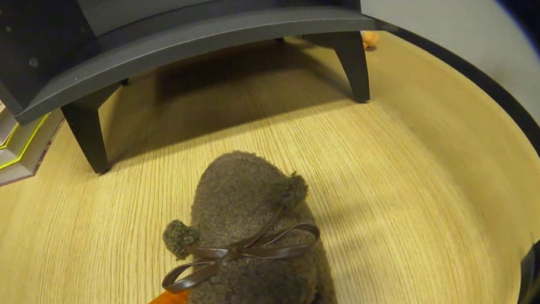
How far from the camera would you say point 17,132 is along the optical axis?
210 millimetres

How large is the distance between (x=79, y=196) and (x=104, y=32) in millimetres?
335

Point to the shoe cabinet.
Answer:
(166, 17)

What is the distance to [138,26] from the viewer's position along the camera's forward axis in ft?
0.893

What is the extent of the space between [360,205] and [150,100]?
1.012 ft

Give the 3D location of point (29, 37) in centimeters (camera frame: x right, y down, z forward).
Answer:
(-21.8, -14.7, 13.2)

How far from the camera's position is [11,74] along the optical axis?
0.358ft

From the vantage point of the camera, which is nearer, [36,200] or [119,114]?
[36,200]

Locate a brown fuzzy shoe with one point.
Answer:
(246,241)

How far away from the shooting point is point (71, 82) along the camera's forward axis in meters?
0.139

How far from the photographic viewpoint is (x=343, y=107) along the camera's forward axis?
0.266 meters

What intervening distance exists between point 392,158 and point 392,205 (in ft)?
0.176

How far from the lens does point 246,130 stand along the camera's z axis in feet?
0.815

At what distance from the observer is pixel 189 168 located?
0.217m

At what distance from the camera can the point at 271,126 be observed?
251 mm

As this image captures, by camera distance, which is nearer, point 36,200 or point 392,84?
point 36,200

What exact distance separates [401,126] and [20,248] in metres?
0.445

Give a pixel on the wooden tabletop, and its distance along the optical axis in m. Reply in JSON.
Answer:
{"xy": [417, 200], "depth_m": 0.177}

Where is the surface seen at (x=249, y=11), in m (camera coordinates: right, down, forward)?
(-0.010, -0.167, 0.221)
